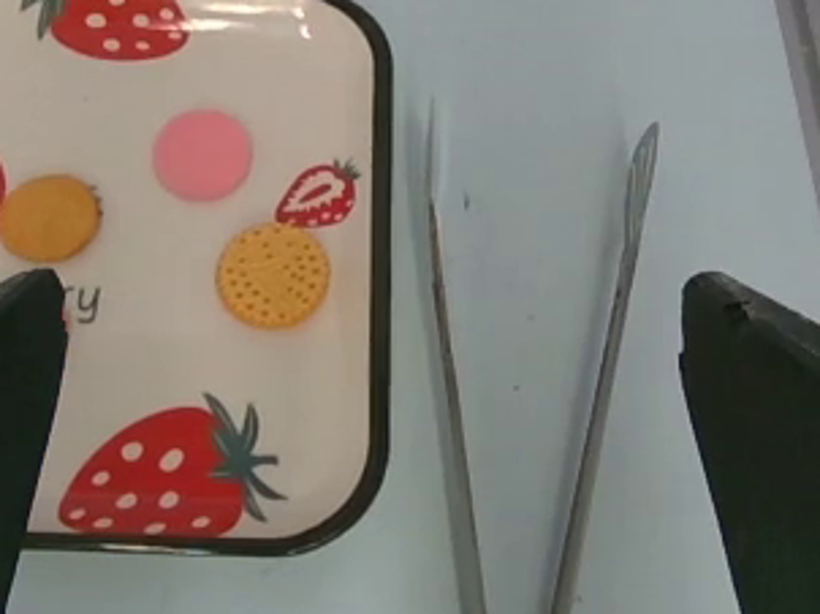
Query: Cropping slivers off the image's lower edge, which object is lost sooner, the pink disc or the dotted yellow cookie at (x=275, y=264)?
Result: the dotted yellow cookie
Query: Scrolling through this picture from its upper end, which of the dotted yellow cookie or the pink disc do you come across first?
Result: the pink disc
